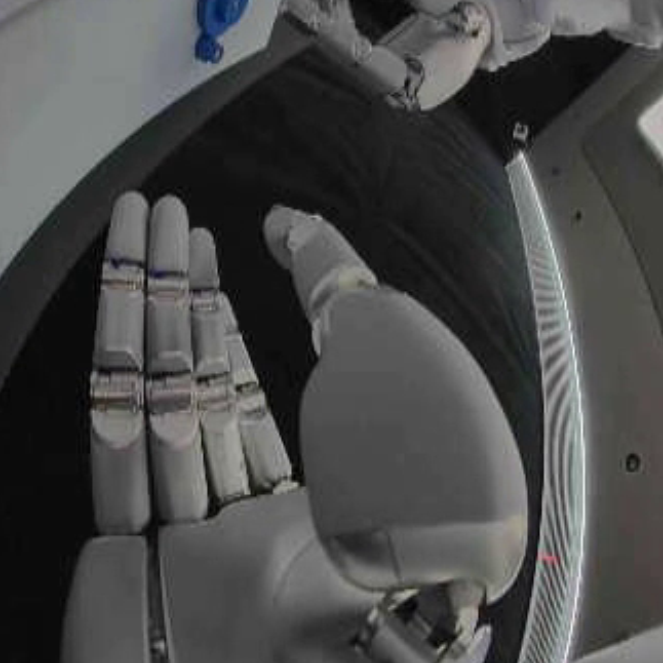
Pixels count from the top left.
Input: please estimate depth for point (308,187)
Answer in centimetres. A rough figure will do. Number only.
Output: 87
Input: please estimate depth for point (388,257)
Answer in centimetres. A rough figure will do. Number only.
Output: 94
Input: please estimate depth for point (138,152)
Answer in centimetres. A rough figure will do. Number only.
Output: 19
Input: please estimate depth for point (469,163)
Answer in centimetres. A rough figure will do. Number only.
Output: 166
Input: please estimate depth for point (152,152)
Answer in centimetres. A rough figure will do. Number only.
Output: 21
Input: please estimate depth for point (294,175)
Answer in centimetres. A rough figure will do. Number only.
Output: 85
